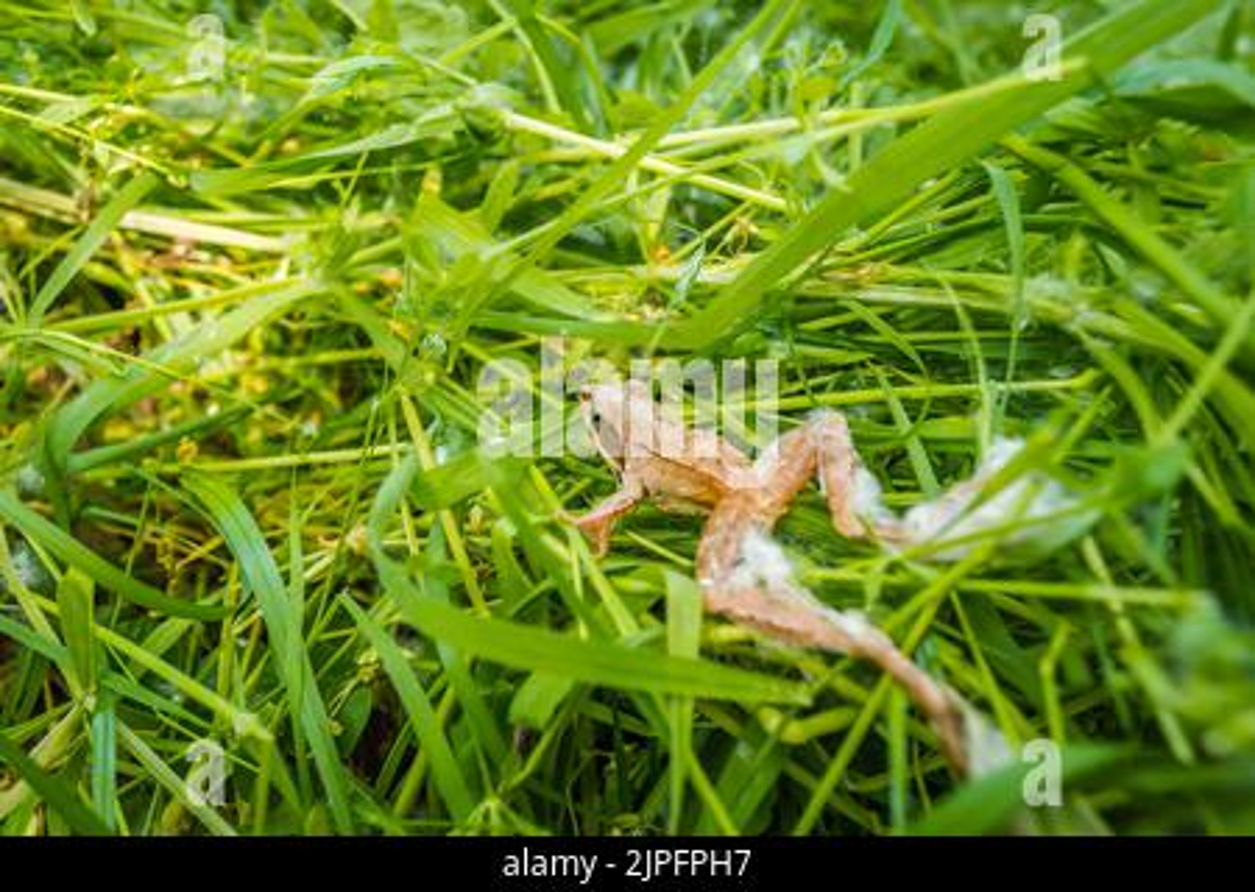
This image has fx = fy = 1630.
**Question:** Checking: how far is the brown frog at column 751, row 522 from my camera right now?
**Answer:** Approx. 15.0 inches

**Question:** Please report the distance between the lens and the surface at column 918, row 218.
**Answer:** Approx. 16.1 inches

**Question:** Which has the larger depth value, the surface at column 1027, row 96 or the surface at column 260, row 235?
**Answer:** The surface at column 260, row 235

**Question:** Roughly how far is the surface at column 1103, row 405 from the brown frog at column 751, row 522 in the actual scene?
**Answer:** Approx. 3.4 inches

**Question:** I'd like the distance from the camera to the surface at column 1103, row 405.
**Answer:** Approx. 14.7 inches

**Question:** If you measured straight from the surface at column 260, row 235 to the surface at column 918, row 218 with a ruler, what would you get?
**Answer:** Approx. 7.7 inches

